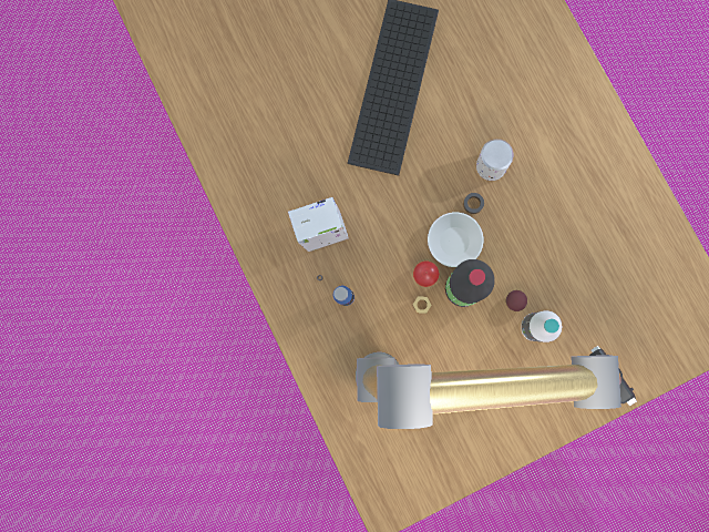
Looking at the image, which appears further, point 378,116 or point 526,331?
point 378,116

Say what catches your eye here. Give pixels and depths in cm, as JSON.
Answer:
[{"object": "box", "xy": [318, 224], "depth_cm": 144.0}, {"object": "bottle", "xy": [541, 326], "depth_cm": 138.4}, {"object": "can", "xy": [494, 160], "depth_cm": 147.9}, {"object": "keyboard", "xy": [393, 87], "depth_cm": 161.1}]

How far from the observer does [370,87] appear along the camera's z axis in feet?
5.31

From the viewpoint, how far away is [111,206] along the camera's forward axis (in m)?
2.53

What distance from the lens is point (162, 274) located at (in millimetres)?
2489

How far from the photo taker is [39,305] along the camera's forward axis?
251.2cm

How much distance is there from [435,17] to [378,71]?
0.20 metres

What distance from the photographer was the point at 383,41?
1.63 m

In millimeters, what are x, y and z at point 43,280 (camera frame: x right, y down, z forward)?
(-1152, 56, 2521)

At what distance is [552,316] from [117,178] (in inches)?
70.96

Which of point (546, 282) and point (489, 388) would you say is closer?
point (489, 388)

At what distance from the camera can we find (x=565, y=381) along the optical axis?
3.570ft

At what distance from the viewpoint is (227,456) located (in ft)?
7.87

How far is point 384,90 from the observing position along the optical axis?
1.61 m

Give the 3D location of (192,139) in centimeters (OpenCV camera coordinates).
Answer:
(-40.0, -31.4, 165.3)

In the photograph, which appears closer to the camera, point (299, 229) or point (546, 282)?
point (299, 229)

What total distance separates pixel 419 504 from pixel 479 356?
371 millimetres

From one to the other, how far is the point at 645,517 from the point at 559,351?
1.14m
